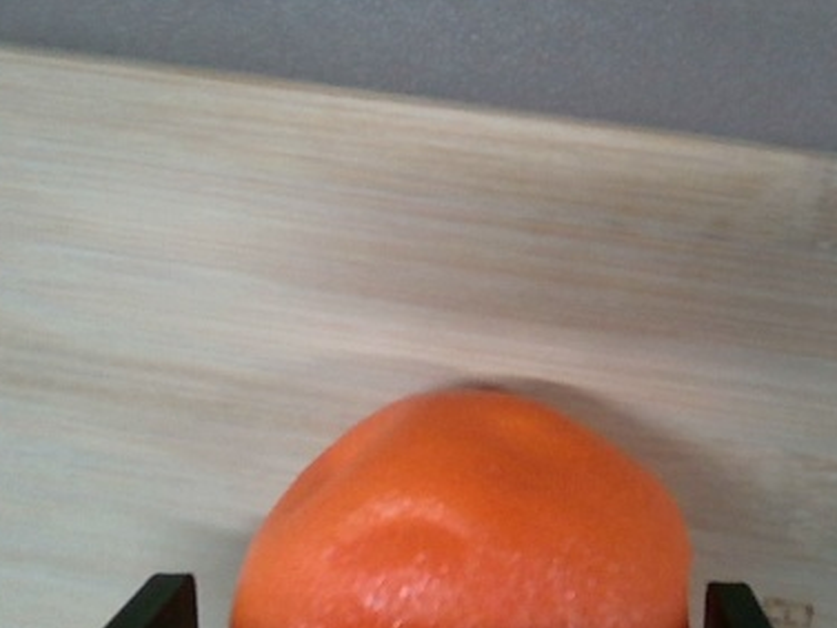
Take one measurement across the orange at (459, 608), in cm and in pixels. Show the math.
True span ≈ 7.1 cm
Opposite edges: (234, 608), (687, 608)
Span in pixels = 687 - 234 = 453 px
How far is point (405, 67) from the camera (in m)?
0.165
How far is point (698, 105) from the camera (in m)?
0.161
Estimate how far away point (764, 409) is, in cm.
15.9
